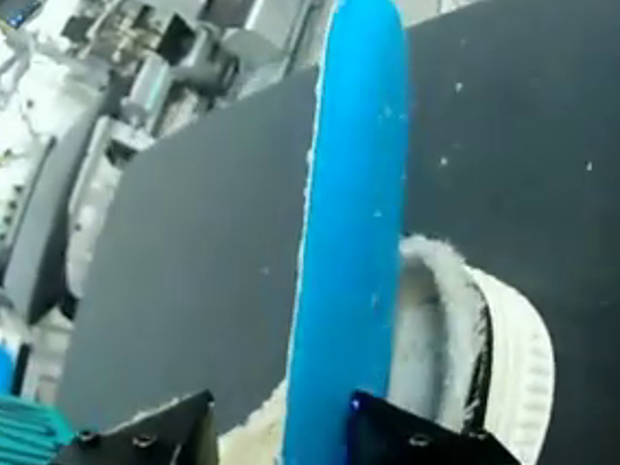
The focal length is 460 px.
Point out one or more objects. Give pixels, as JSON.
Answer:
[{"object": "thin blue insole", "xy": [348, 201]}]

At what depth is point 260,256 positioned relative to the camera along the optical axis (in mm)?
302

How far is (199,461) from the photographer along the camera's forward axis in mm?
91

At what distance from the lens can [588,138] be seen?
162 millimetres

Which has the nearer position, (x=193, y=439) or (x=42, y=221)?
(x=193, y=439)

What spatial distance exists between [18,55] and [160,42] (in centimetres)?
76.3

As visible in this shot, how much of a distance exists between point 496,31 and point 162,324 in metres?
0.331

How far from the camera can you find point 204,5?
174.5 cm

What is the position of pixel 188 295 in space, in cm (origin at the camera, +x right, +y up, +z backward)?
(-9.6, -5.1, -35.7)

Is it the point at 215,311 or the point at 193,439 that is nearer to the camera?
the point at 193,439

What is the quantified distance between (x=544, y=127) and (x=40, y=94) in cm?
512.9

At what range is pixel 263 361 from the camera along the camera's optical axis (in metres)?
0.261

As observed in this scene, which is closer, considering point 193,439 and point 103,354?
point 193,439

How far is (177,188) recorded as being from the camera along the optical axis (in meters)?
0.455

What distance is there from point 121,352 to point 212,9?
5.625 ft

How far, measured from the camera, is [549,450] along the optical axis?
5.22 inches

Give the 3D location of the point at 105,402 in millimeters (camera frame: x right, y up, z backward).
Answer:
(-204, -173, -412)

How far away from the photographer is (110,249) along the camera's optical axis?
0.564m
